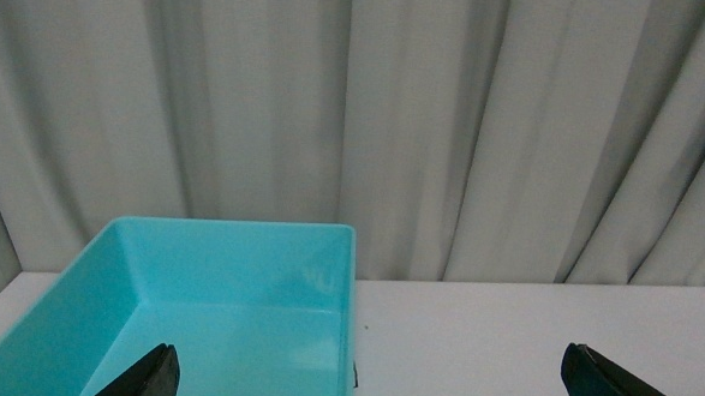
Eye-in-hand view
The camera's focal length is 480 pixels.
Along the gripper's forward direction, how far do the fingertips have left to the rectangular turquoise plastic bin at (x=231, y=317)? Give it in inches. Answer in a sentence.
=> For the fingertips to be even with the rectangular turquoise plastic bin at (x=231, y=317), the arm must advance 12.6 in.
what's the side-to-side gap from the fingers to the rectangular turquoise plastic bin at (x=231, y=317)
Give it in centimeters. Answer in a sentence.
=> Compared with the fingertips, the rectangular turquoise plastic bin at (x=231, y=317) sits off to the side by 10.1 cm to the left.
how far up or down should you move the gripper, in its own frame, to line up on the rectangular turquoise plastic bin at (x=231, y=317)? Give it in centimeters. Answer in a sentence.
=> For the arm to point straight at the rectangular turquoise plastic bin at (x=231, y=317), its up/down shift in the gripper's frame is 24.5 cm down.
